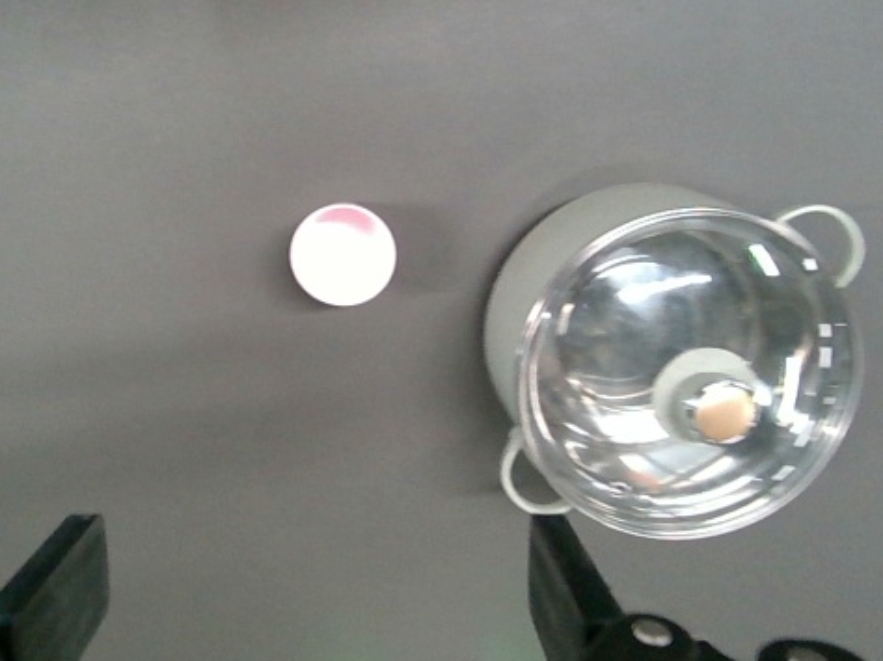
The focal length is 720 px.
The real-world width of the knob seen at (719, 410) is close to 3.8 cm.
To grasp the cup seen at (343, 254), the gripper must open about 8.2 cm.
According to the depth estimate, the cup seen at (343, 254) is 54.9 cm from the camera.
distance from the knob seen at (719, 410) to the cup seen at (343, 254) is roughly 27.7 cm
